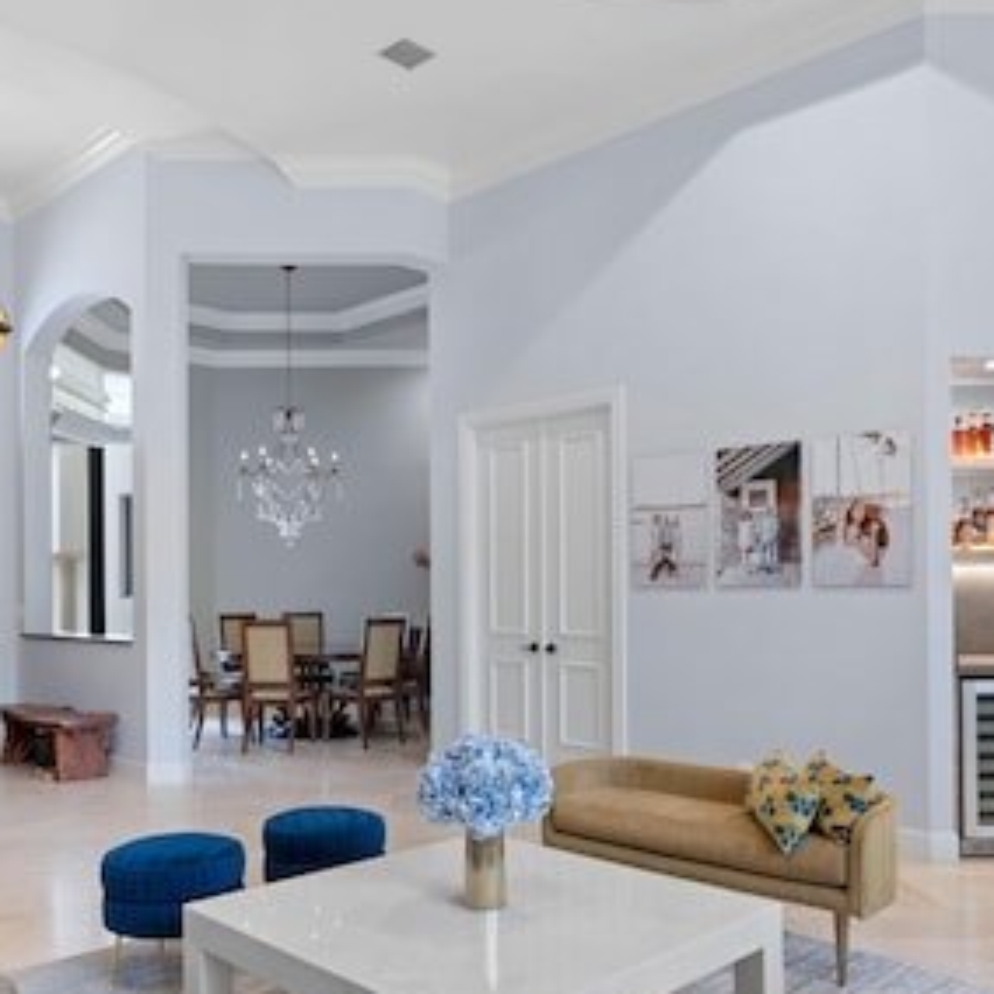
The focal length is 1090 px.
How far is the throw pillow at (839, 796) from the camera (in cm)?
370.5
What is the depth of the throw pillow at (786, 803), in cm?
375.8
